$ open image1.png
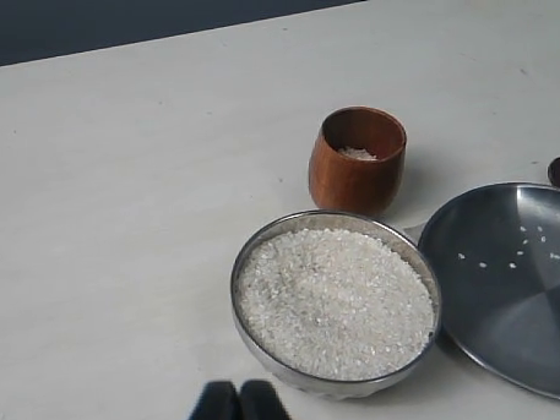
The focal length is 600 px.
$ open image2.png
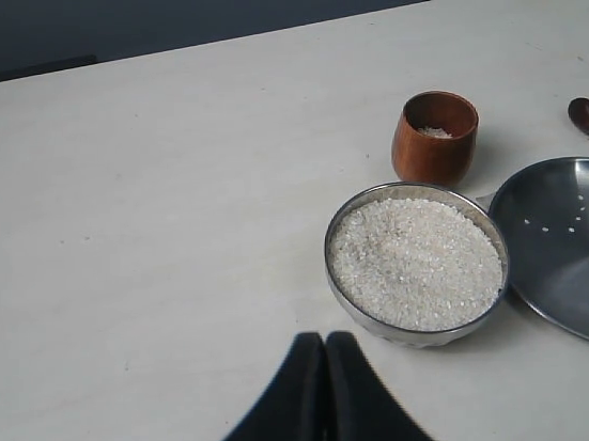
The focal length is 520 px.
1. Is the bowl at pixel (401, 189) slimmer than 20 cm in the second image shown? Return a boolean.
true
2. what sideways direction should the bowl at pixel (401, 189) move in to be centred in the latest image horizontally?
left
